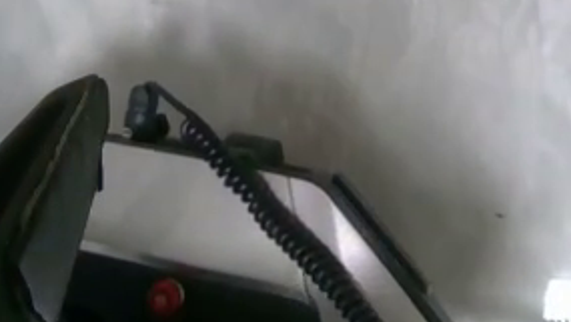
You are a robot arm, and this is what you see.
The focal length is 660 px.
The point at [469, 89]: more than 30 cm from the lens or not? True or false?
True.
The point at [431, 233]: more than 130 cm from the lens or not? True or false?
False.
The point at [391, 281]: more than 21 cm from the lens or not? True or false?
True.
The point at [457, 185]: more than 200 cm from the lens or not? True or false?
False.
The point at [233, 191]: more than 100 cm from the lens or not? True or false?
False.
The point at [93, 31]: more than 47 cm from the lens or not? True or false?
True.
How far from the camera would you say the point at [465, 131] is (centimetres)?
Roughly 69.1 cm.
